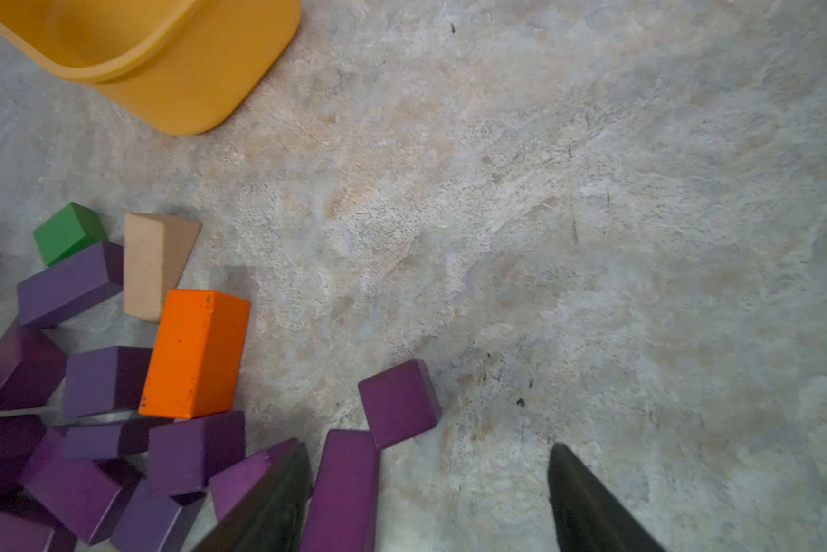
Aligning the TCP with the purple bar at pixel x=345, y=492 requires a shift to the left.
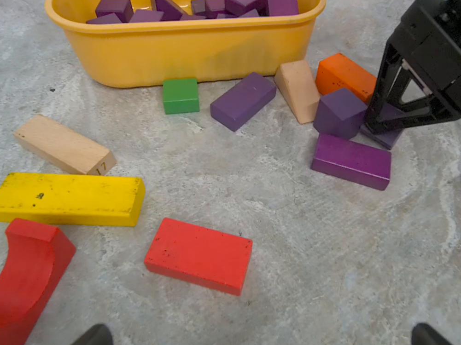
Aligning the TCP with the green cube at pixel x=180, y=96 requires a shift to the left.
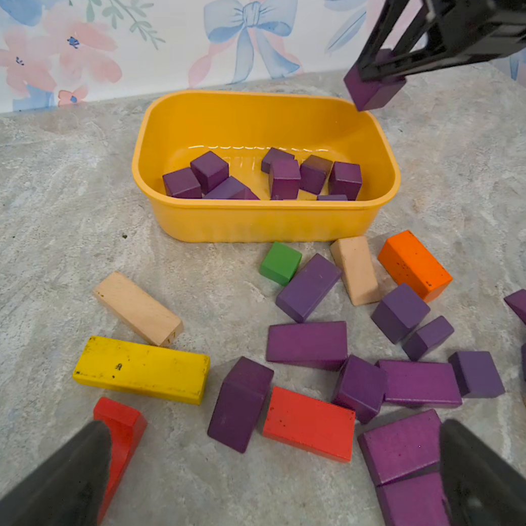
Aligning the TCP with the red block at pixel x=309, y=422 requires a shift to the right.
